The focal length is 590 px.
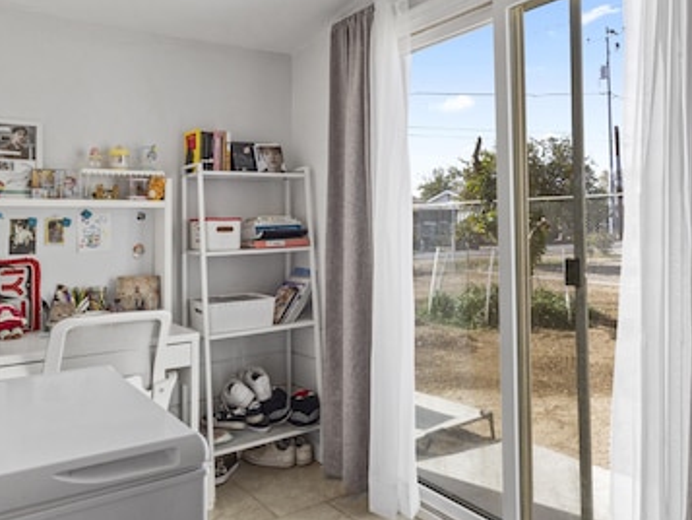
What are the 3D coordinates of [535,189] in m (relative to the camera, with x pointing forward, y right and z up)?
(2.08, 0.67, 0.25)

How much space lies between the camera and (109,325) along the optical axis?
234 cm

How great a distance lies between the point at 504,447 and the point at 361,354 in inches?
31.6

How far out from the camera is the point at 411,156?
2.60m

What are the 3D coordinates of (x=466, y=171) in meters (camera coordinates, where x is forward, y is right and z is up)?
(2.38, 0.49, 0.36)

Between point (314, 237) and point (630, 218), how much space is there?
6.35ft

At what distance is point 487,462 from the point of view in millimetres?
2415

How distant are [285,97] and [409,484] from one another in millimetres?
2252

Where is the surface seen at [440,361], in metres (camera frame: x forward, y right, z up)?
(2.61, 0.41, -0.44)

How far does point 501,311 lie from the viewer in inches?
86.6

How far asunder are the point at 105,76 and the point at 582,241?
2429mm

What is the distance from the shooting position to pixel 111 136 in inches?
119

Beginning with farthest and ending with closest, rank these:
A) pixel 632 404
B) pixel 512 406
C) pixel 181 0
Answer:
pixel 181 0, pixel 512 406, pixel 632 404

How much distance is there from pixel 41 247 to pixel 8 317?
354mm

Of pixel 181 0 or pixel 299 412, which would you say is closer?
pixel 181 0

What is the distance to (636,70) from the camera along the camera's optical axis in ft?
5.03

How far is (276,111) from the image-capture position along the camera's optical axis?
3.51m

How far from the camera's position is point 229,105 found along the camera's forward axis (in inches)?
132

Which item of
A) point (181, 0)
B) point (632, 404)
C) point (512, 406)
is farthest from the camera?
point (181, 0)

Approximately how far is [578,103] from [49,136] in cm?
240

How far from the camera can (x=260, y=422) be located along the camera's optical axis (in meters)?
3.12

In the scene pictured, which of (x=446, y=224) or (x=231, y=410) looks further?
(x=231, y=410)

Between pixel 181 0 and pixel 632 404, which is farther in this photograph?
pixel 181 0
